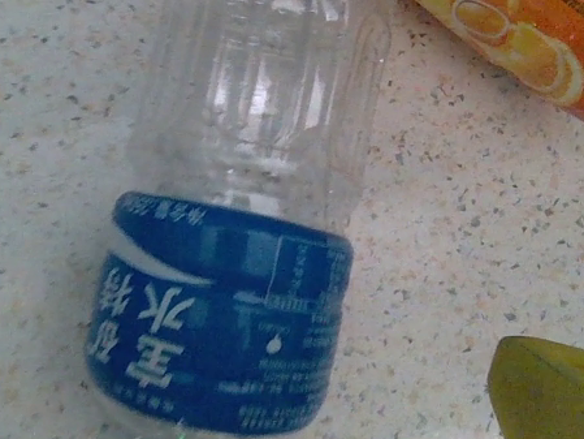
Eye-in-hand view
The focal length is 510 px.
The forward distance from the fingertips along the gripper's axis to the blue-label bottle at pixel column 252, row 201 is 1in.
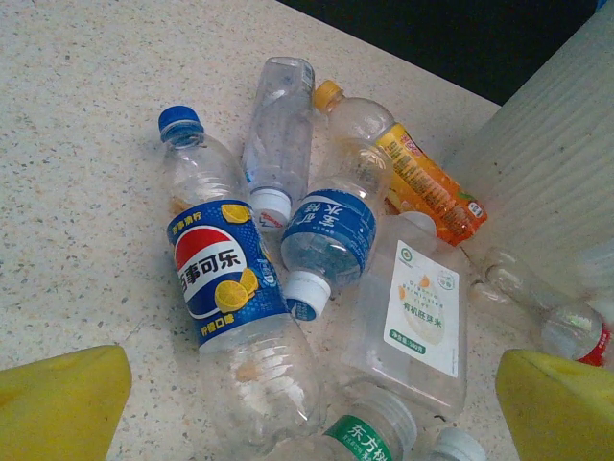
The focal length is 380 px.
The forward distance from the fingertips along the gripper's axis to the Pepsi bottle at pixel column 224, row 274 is 4in.
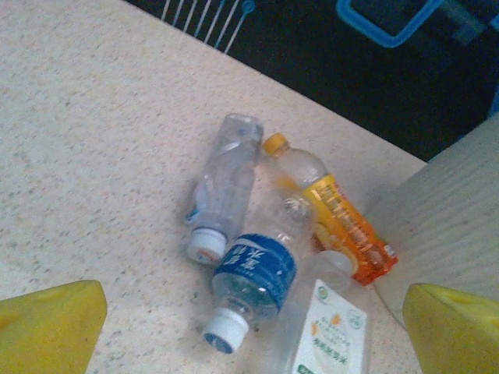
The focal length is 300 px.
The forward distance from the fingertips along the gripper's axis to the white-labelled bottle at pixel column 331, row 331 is 4in.
